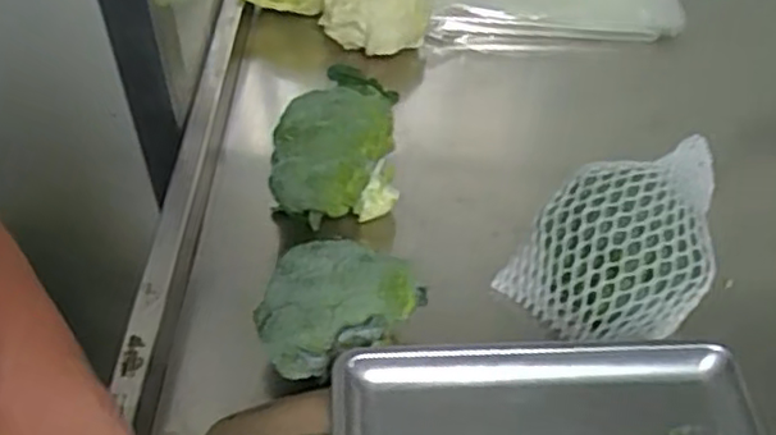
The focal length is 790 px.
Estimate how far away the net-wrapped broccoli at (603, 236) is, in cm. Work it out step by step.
Endpoints: (493, 278), (714, 276)
Real span ≈ 17.1 cm
Apparent span = √((714 − 493)² + (278 − 276)²) = 221 px
Depth = focal length × real span ÷ apparent span = 790 × 17.1 ÷ 221 = 61.1 cm
